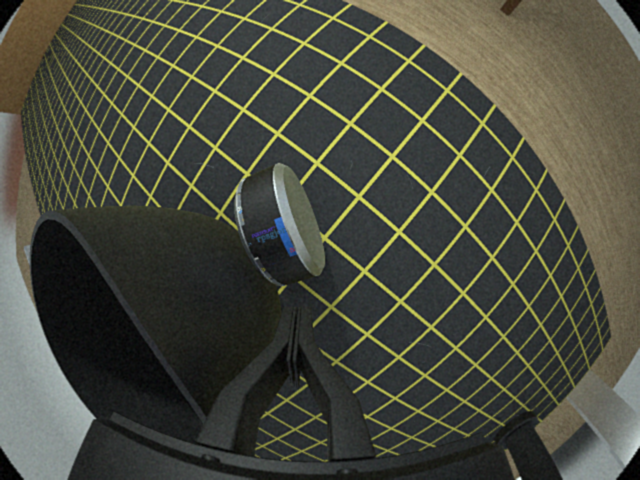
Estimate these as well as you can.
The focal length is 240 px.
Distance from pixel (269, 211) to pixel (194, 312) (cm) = 7
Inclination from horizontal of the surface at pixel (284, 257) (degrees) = 25
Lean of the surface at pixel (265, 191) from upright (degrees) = 59
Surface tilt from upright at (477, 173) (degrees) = 90
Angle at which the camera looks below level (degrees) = 79
